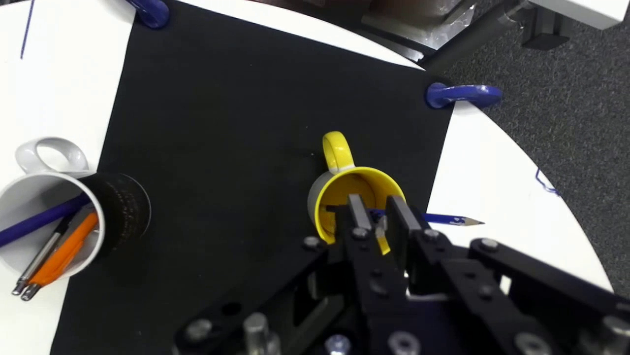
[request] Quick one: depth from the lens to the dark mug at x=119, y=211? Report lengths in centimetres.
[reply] Around 30.2 cm.
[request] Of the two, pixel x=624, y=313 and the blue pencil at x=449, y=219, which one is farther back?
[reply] The blue pencil at x=449, y=219.
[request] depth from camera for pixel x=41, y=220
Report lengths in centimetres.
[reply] Around 28.6 cm.
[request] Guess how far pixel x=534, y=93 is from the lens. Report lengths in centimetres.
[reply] Around 117.6 cm.
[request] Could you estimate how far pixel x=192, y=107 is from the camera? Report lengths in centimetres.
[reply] Around 37.3 cm.
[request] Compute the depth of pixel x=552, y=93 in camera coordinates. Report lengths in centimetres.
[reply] Around 118.1 cm.
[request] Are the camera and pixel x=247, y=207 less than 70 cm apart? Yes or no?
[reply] Yes.
